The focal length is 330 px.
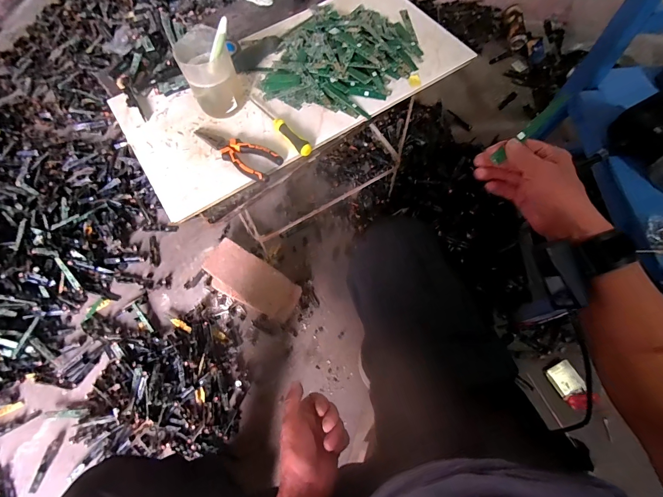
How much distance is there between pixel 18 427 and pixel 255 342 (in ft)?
1.830

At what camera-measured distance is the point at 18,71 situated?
3.635 ft

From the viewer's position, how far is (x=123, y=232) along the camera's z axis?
2.992ft

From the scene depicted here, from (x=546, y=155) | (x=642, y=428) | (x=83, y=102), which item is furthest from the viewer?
(x=83, y=102)

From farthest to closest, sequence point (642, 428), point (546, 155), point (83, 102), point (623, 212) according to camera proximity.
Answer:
point (83, 102) → point (623, 212) → point (546, 155) → point (642, 428)

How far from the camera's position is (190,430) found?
0.734 metres

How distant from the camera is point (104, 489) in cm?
33.9

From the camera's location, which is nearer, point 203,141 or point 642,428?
point 642,428

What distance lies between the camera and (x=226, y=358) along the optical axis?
0.804m

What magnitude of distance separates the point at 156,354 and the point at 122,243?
0.326 m

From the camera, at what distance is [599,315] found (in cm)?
32.2

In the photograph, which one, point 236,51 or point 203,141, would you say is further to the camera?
point 236,51

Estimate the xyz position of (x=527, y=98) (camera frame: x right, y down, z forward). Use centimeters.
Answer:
(62.0, -47.4, 104.6)

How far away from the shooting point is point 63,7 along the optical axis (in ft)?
3.946

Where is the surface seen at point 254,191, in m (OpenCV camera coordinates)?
(-0.115, -0.086, 0.497)

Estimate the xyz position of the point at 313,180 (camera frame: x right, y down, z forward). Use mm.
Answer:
(-54, -205, 995)

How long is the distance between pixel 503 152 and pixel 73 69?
138.6cm

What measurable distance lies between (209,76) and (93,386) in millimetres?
758

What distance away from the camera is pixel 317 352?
814 millimetres

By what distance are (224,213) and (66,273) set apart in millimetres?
643

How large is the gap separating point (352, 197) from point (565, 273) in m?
0.686

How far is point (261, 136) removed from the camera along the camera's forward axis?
20.64 inches
